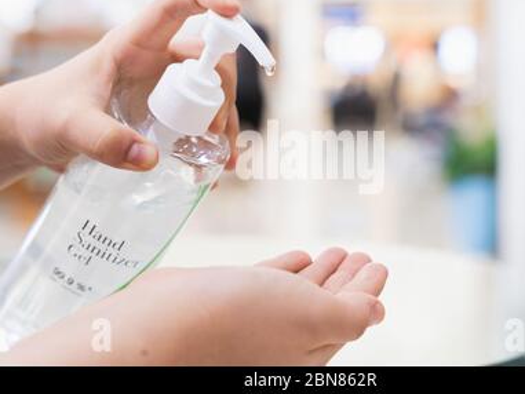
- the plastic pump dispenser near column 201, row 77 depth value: 536 mm
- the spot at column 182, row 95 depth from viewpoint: 533 mm
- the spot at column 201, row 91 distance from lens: 535 mm
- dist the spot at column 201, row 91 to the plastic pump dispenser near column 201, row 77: 6 mm
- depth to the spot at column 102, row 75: 580 mm
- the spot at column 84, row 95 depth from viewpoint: 568 mm
